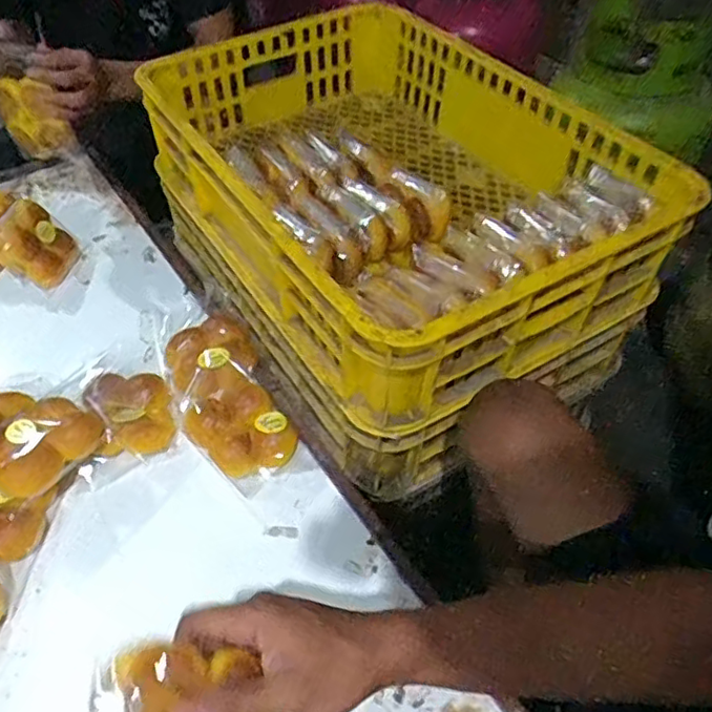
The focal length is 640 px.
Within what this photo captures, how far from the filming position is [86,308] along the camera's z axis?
2.960 feet

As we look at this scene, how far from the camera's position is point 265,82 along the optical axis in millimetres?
943

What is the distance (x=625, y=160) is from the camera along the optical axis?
72.1cm

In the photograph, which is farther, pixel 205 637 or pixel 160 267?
pixel 160 267

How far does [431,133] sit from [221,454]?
55.5 cm

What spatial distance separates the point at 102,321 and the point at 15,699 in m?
0.477

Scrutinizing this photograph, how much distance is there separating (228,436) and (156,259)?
0.375 metres

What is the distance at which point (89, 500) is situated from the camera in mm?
702

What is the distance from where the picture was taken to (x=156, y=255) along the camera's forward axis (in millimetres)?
973

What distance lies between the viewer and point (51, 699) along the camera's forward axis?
1.925ft

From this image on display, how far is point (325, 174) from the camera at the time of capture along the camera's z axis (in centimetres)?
73.1

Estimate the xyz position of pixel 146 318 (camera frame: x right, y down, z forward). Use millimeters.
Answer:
(-290, -51, 877)

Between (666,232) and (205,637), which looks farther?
(666,232)

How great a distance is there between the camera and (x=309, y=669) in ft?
1.227

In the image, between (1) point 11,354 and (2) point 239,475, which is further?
(1) point 11,354

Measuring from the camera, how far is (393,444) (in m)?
0.644

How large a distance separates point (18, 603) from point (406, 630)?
44.3 cm

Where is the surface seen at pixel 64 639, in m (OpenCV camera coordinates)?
(-0.288, 0.280, 0.620)

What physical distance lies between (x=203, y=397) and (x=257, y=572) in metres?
0.216

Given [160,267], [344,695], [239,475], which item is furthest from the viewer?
[160,267]

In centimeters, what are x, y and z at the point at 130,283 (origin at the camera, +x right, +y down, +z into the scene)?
(-33.3, -10.8, 93.4)

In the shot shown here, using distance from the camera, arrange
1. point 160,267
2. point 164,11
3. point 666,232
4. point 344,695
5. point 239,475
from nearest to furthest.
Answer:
point 344,695 → point 666,232 → point 239,475 → point 160,267 → point 164,11

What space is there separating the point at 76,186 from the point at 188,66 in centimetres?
35.3
